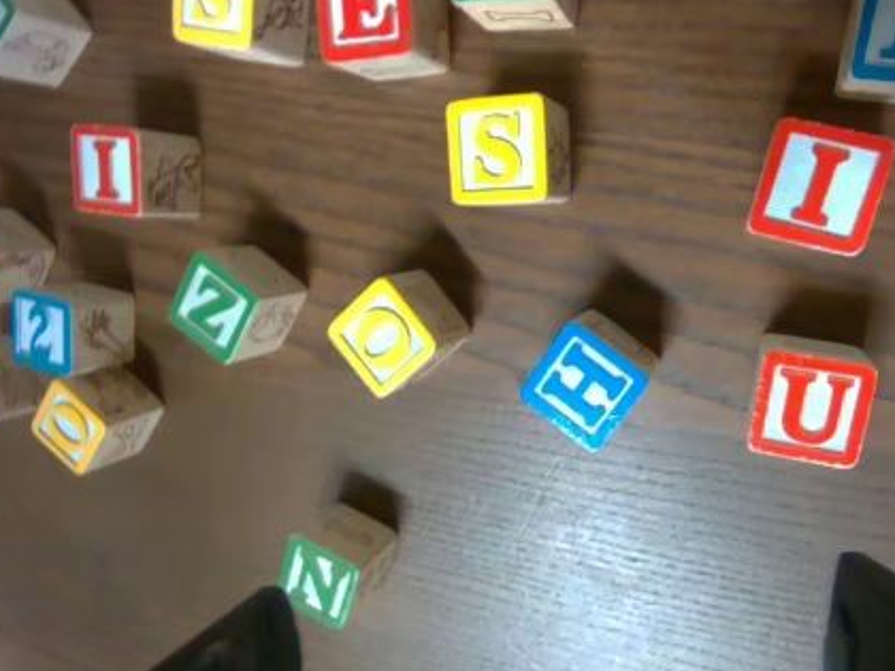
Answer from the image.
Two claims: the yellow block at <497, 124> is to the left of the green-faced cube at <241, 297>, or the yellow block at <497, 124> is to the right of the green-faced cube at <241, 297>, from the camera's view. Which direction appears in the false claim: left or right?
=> Left
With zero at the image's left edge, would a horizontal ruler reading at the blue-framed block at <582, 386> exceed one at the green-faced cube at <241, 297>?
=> Yes
